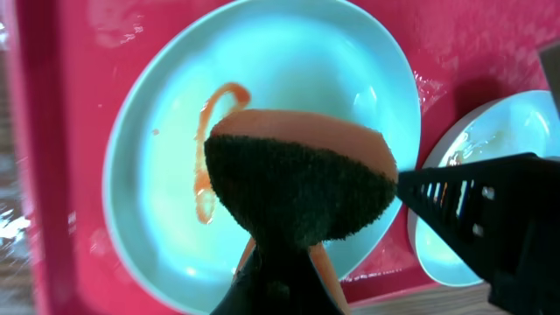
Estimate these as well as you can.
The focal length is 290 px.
(1) Please report the distance between the lens and the smeared plate at (289, 71). Use a full sentence.
Solution: The smeared plate at (289, 71) lies at roughly 6.3 in from the camera.
(2) What's the range from the camera to the sponge at (297, 178)? Use a full sentence.
Solution: The camera's distance to the sponge at (297, 178) comes out to 2.7 in.
(3) How far away from the viewer does the tray at (52, 131) sit? Use a full sentence.
Solution: From where the picture was taken, the tray at (52, 131) is about 4.8 in away.
(4) From this vantage point, how far off is the spot at pixel (140, 87)? Use a full sentence.
Solution: The spot at pixel (140, 87) appears at a camera distance of 5.2 in.
(5) From where this photo was taken, how far away is the spot at pixel (129, 122)? Use a full sentence.
Solution: The z-distance from the camera to the spot at pixel (129, 122) is 5.4 in.
(6) Estimate the true distance between the sponge at (297, 178) and the tray at (52, 131). Use a full sentence.
Solution: The distance from the sponge at (297, 178) to the tray at (52, 131) is 4.6 in.
